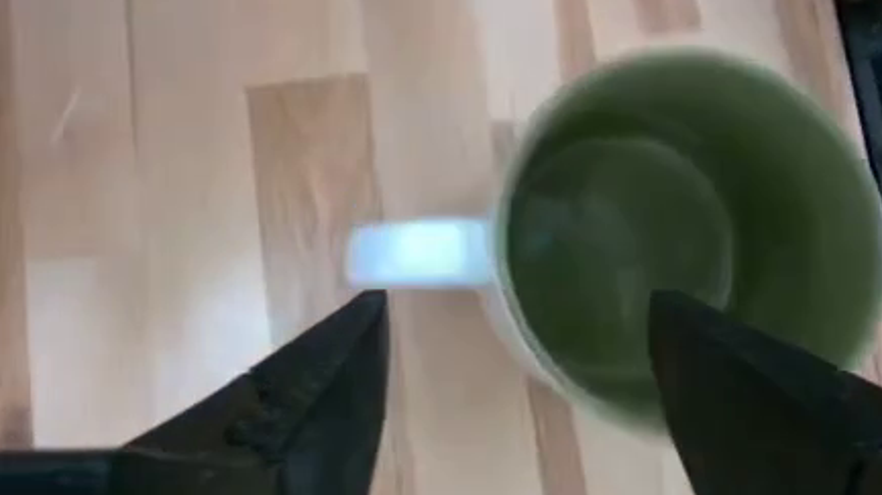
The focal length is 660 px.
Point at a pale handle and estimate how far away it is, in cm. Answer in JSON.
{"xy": [412, 249], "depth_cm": 23.3}
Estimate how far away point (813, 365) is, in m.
0.077
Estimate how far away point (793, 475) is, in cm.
6.9
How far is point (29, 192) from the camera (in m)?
0.238
